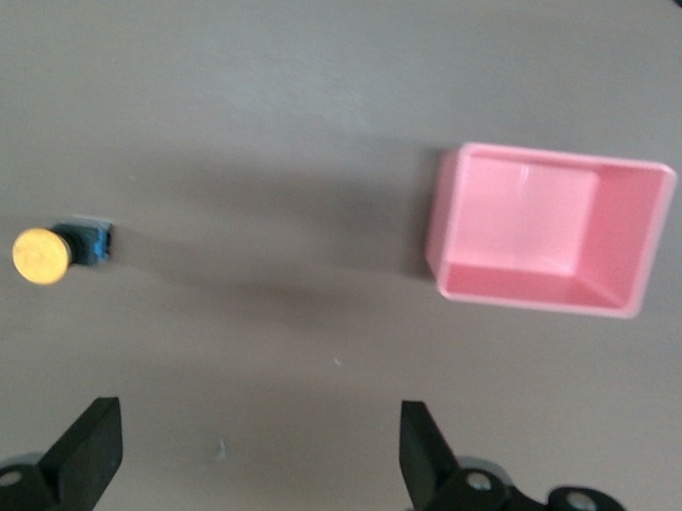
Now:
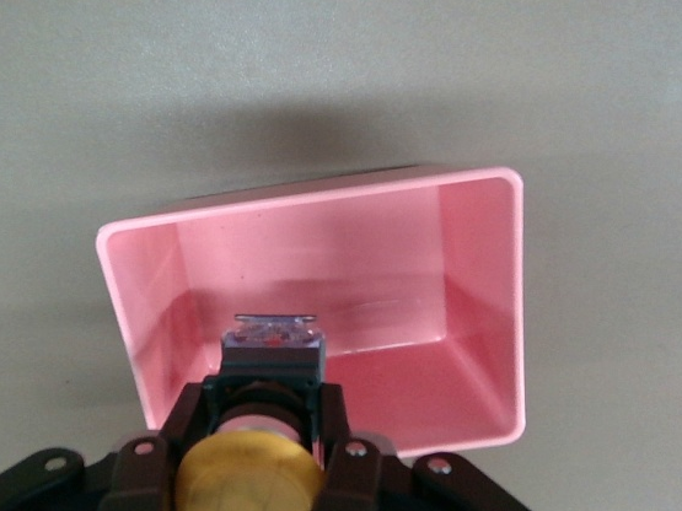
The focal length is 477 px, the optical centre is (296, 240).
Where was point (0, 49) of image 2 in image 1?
[381, 36]
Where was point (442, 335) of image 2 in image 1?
[570, 271]
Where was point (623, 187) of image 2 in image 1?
out of view
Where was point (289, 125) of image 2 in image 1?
[524, 122]
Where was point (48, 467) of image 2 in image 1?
on the gripper
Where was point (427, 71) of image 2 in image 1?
[608, 112]
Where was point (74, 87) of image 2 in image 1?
[413, 68]
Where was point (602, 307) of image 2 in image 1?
[666, 279]
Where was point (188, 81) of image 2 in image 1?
[478, 82]
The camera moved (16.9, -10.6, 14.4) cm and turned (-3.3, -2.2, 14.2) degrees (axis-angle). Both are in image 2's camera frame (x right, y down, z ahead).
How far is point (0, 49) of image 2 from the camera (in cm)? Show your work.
Match in image 1: (381, 36)
Lens distortion: small
Corrected for the turn = (381, 36) rotated by (3.3, 2.2, -14.2) degrees = (344, -16)
Shift in x = 344 - 0 = 344 px
Pixels from centre = 344 - 296 = 48 px
Depth = (focal length × move right - pixels from centre × move ahead) / shift = (477 × 16.9 - 48 × 14.4) / 344 = (8061.3 - 691.2) / 344 = 7370.1 / 344 = 21.4 cm
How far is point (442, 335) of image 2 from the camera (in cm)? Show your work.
Match in image 1: (570, 271)
Lens distortion: small
Corrected for the turn = (570, 271) rotated by (3.3, 2.2, -14.2) degrees = (591, 172)
Shift in y = 172 - 335 = -163 px
Pixels from centre = 172 - 240 = -68 px
Depth = (focal length × move down - pixels from centre × move ahead) / shift = (477 × (-10.6) - (-68) × 14.4) / (-163) = (-5056.2 - (-979.2)) / (-163) = -4077 / (-163) = 25.0 cm
